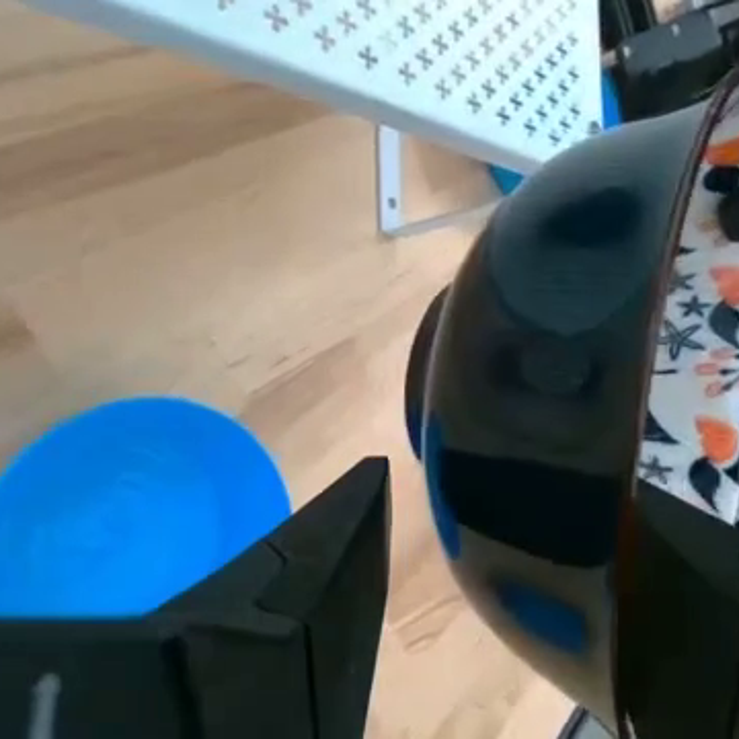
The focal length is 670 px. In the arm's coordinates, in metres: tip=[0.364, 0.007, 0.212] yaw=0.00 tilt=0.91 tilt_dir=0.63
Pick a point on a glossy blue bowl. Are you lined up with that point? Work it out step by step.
Glossy blue bowl: at (122, 510)
Where the gripper would land if lowered vertically: (58, 477)
Gap right in the picture ≈ 0.026 m
Gap up in the picture ≈ -0.013 m
Picture right, in the arm's axes = (cos(yaw), sin(yaw)) = (cos(0.00), sin(0.00)) = (1.000, 0.000)
Picture up, in the arm's axes = (-sin(yaw), cos(yaw)) = (0.000, 1.000)
Move = gap right × picture right + gap up × picture up = 0.026 × (1.000, 0.000) + (-0.013) × (0.000, 1.000) = (0.026, -0.013) m
Goal = tip + move = (0.364, 0.007) + (0.026, -0.013) = (0.390, -0.006) m
Length of the move = √(0.026² + (-0.013)²) = 0.029 m
Lined up (within 0.02 m)? 0.029 ≥ 0.02, so no
